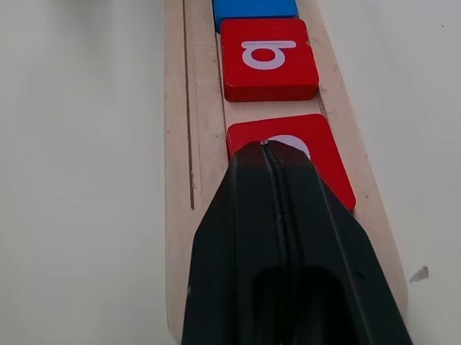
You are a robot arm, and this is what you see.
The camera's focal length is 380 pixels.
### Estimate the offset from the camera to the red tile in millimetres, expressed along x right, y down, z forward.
[14, -23, 132]

